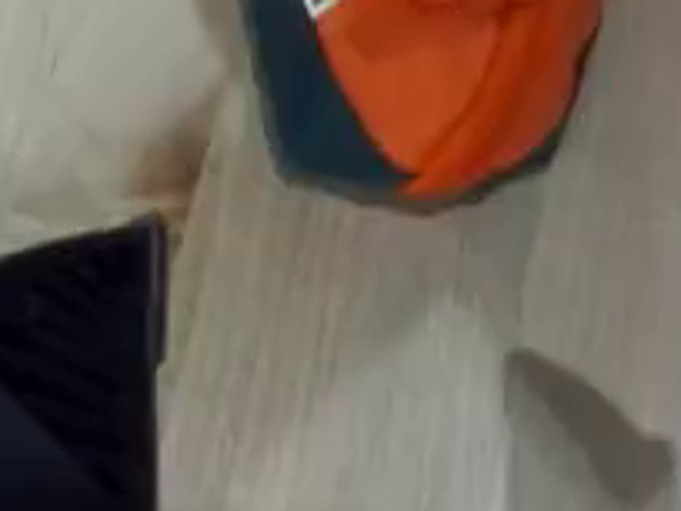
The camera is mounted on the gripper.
Report the depth value at the surface at (512, 18). [centimeters]
Answer: 27.3
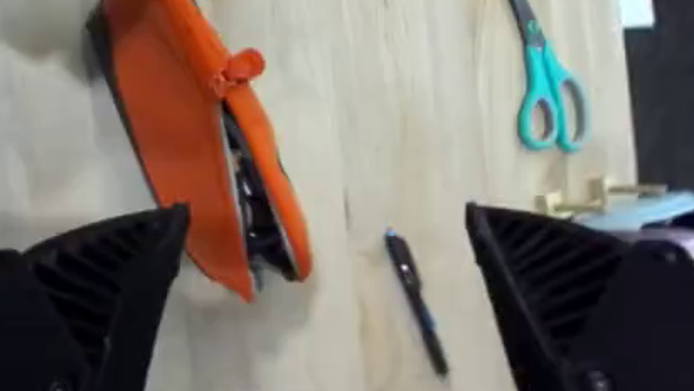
Report the depth value at the pen at (416, 300). [centimeters]
Answer: 52.0
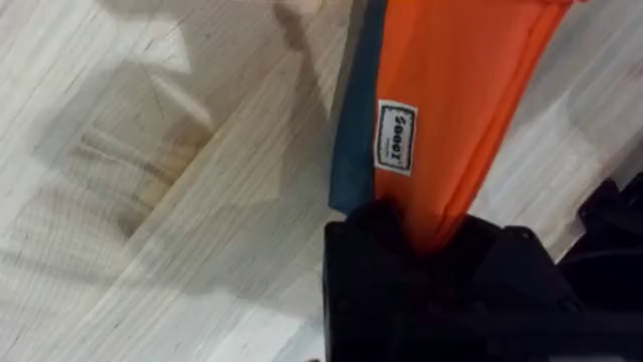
Report the depth value at the surface at (306, 176). [centimeters]
Answer: 22.1
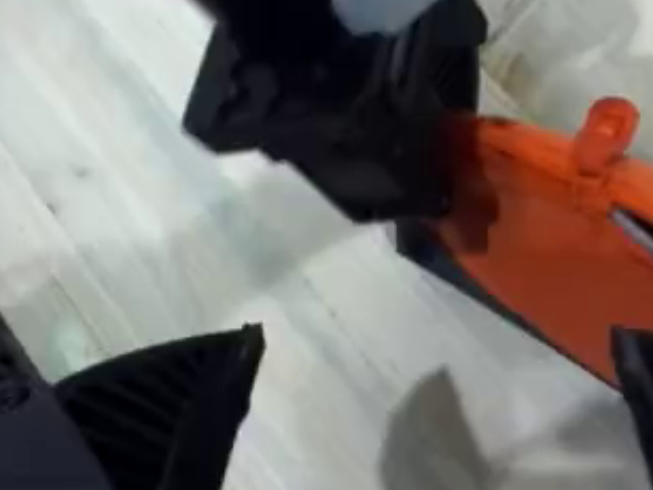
Report the depth value at the bag at (632, 268). [centimeters]
Answer: 26.0
